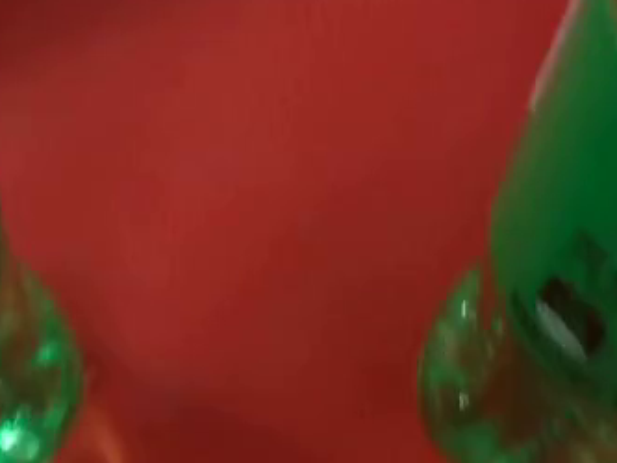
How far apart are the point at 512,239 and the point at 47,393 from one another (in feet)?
0.35

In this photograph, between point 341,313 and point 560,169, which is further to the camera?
point 341,313

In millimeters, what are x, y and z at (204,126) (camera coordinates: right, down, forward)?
(-26, -26, 280)

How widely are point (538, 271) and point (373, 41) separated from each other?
0.15 m

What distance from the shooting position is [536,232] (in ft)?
0.48

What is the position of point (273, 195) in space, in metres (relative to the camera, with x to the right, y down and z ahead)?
(-0.009, -0.009, 0.273)

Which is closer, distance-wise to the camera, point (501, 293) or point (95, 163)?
point (501, 293)

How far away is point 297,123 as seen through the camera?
281 mm

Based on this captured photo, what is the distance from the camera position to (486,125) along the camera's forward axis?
0.926ft

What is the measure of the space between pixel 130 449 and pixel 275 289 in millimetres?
50

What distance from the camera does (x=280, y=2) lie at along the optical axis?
0.965ft

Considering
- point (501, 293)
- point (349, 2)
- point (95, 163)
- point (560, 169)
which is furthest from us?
point (349, 2)

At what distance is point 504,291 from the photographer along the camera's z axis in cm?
16.5

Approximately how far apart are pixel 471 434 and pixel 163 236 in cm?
8.7

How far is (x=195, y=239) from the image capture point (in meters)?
0.27

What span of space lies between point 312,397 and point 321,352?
1.1cm

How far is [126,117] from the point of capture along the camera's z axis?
11.01 inches

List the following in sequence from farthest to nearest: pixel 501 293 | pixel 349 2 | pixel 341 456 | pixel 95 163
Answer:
pixel 349 2 → pixel 95 163 → pixel 341 456 → pixel 501 293

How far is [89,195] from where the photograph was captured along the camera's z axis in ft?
0.89

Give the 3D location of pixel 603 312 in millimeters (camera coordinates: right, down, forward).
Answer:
(36, 10, 140)

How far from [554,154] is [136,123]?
0.525ft

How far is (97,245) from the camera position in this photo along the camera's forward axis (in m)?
0.27
